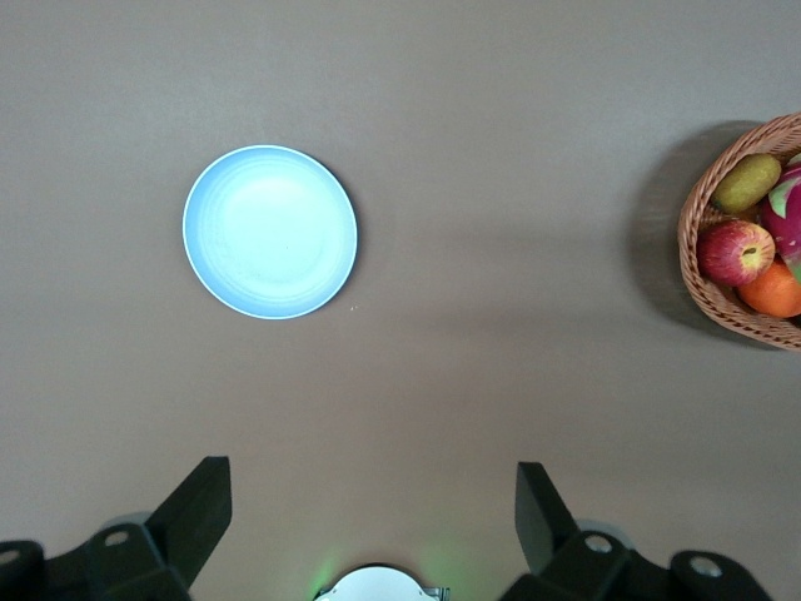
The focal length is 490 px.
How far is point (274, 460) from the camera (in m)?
0.654
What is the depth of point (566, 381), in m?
0.628
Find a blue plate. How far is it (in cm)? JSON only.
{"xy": [268, 213], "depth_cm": 56.4}
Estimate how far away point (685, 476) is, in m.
0.664
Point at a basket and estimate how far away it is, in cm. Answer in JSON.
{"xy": [777, 138], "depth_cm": 51.0}
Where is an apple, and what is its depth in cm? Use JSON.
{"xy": [735, 251], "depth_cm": 51.6}
